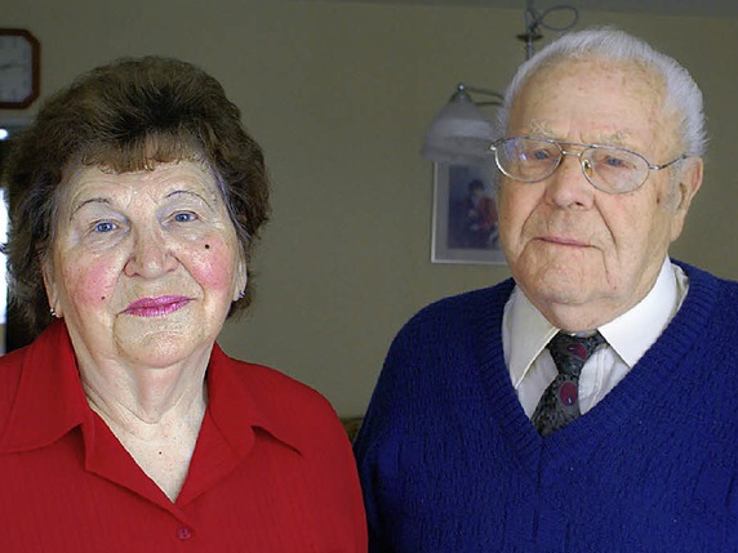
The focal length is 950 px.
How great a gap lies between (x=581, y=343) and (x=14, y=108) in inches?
168

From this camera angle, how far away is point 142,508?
1319 mm

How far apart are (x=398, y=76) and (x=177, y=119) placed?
12.9 feet

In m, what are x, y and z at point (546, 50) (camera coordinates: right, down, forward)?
(0.28, -0.35, 1.50)

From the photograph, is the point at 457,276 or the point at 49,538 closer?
the point at 49,538

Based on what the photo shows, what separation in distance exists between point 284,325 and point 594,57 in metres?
3.95

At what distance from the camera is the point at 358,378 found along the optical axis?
17.4 feet

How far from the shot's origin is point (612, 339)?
147 centimetres

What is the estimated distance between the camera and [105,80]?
1.39 metres

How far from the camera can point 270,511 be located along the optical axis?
1.46m

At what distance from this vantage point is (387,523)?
5.46 feet

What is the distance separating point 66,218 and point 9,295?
30 cm

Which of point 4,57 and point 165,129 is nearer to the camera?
point 165,129

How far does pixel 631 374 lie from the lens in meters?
1.43

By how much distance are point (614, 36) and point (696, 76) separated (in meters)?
4.35

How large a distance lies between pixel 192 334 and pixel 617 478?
2.14ft

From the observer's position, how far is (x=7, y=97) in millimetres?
5018

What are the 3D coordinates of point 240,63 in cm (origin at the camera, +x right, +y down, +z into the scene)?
(-70, -115, 516)

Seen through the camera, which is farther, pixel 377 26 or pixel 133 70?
pixel 377 26

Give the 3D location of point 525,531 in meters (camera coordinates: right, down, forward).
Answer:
(0.23, 0.38, 1.42)

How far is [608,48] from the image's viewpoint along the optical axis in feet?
4.72
